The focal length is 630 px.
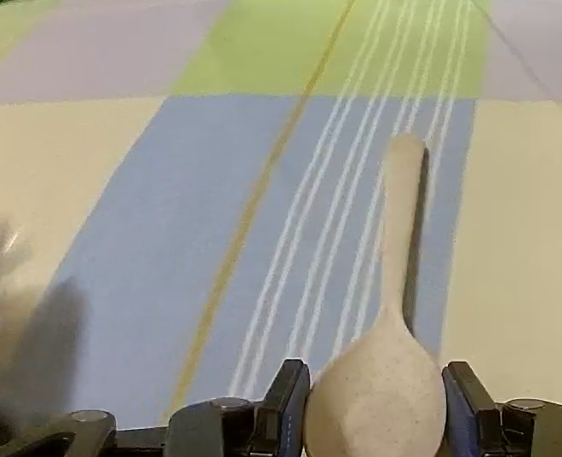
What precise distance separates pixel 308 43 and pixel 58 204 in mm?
143

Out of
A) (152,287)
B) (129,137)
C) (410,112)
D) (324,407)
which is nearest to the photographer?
(324,407)

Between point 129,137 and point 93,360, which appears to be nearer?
point 93,360

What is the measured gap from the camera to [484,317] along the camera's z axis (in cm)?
18.7

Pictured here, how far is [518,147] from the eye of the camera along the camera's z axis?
0.766 feet

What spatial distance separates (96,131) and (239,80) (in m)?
0.07

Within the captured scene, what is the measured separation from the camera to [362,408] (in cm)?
14.1

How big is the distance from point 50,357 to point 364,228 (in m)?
0.12

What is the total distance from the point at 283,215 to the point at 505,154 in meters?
0.09

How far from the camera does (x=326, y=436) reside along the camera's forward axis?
138mm

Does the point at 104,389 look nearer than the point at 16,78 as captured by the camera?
Yes

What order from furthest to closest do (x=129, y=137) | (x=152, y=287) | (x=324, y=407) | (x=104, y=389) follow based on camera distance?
(x=129, y=137) → (x=152, y=287) → (x=104, y=389) → (x=324, y=407)

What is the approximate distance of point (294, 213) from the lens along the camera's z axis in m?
0.23

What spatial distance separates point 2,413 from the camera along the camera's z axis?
19.8 cm

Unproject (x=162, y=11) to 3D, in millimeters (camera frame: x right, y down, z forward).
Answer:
(-74, -129, 365)

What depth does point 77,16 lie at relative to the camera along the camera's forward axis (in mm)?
389

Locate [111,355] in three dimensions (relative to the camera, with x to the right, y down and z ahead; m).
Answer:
(-0.057, 0.042, 0.206)

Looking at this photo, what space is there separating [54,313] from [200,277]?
57 mm

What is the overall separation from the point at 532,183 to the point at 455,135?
0.04 m

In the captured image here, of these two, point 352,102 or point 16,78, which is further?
point 16,78

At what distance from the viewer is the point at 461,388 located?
0.12 metres

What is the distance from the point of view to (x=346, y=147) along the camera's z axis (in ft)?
0.82

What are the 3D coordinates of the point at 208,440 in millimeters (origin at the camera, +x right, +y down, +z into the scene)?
(-11, 30, 88)
